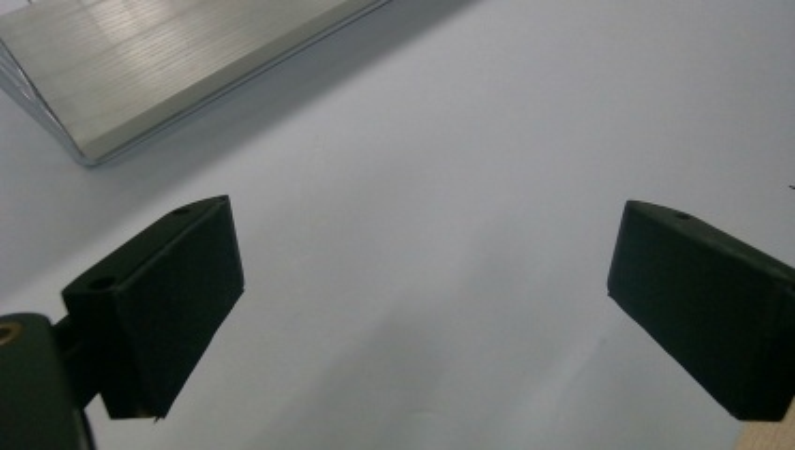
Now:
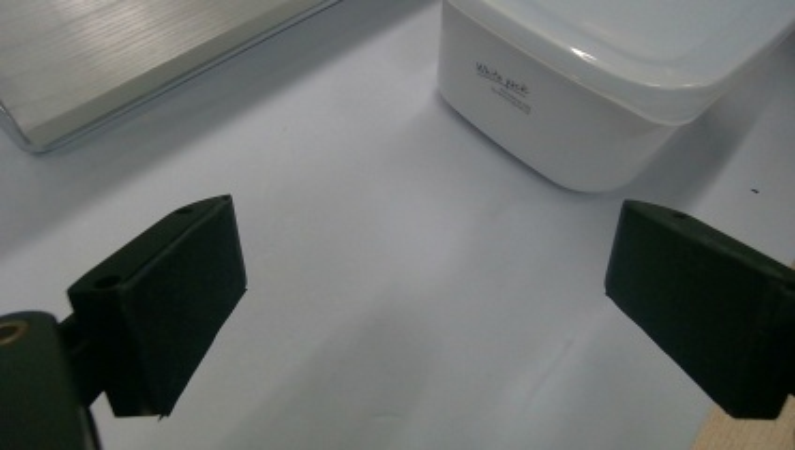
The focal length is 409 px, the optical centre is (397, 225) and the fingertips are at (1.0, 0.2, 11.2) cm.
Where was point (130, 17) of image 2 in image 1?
[171, 37]
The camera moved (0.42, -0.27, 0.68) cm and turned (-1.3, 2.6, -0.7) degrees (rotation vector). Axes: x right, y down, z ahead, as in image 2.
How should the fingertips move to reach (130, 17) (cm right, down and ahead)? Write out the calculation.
Same point in image 1: (171, 37)
Lens distortion: small
Corrected for the turn = (171, 37) rotated by (1.3, -2.6, 0.7) degrees = (146, 17)
Parallax in x = 146 − 130 = 16 px
Pixels from centre = 146 − 397 = -251 px
Depth = (focal length × move right − pixels from centre × move ahead) / parallax = (409 × 0.42 − (-251) × 0.68) / 16 = (171.78 − (-170.68)) / 16 = 342.46 / 16 = 21.4 cm
Right of the camera ≈ -14.2 cm
Down from the camera ≈ -11.0 cm
Offset = (right, down, depth) − fingertips = (-14.2, -11.0, 21.4) − (1.0, 0.2, 11.2) = (-15.2, -11.2, 10.2) cm
Between the fingers? no
